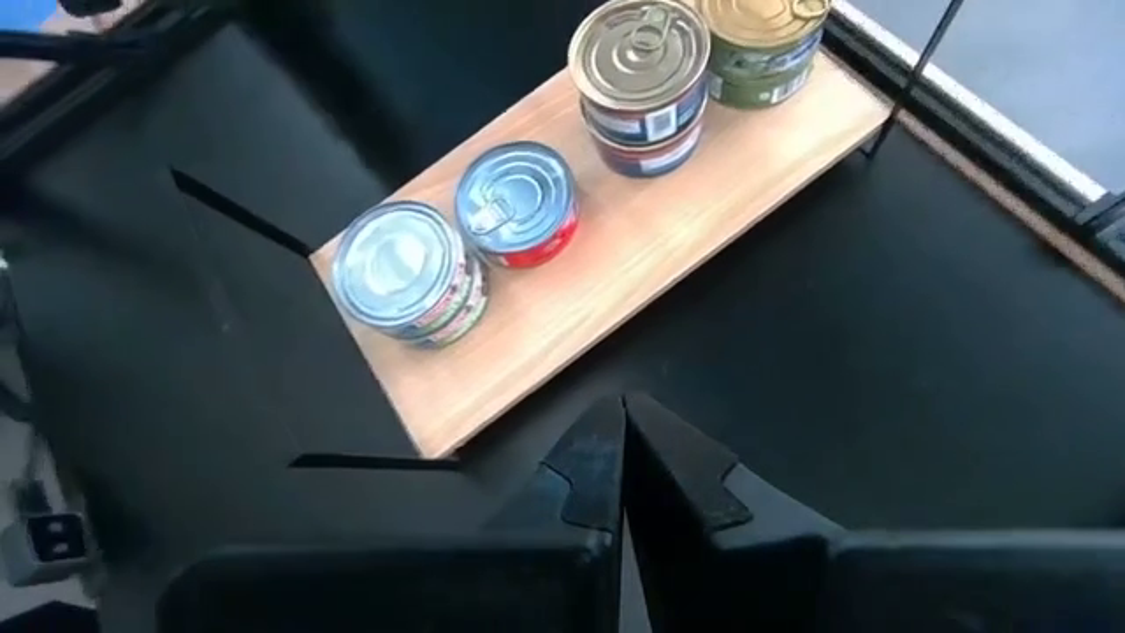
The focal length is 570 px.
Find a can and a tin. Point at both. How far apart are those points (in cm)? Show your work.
Can: at (517, 192), depth ≈ 39.0 cm
Tin: at (651, 160), depth ≈ 39.0 cm
Offset in the image plane ≈ 9.4 cm
Depth offset = 39.0 − 39.0 = 0.0 cm
Total distance = √(offset in the image plane² + depth offset²) = √(9.4² + 0.0²) = 9.4 cm
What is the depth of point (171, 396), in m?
0.493
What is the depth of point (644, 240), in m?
0.402
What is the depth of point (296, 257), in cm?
42.6
